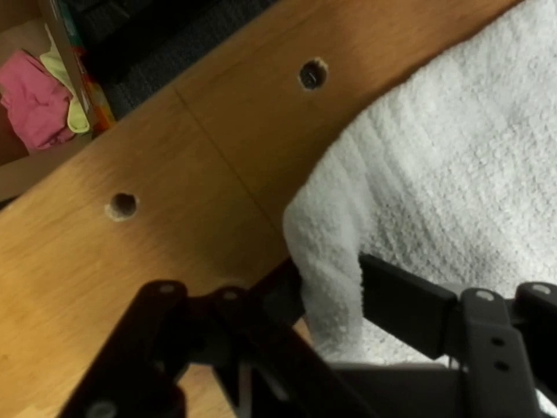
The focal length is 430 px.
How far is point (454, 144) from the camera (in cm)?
13.9
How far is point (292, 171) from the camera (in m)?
0.151
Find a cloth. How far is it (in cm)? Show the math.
Pixel: (37, 97)
Edges: (8, 111), (64, 86)
Size in pixels = sqrt((64 - 8)^2 + (111 - 86)^2) = 61 px
Physical size: about 14.7 cm
Distance = focal length * physical size / size in pixels = 430 * 14.7 / 61 = 103.6 cm
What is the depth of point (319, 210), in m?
0.137
